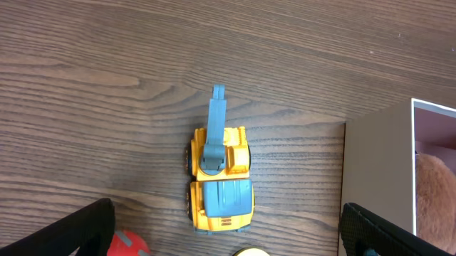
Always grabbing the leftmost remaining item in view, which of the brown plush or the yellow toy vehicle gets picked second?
The brown plush
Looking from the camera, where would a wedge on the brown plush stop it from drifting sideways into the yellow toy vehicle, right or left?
Left
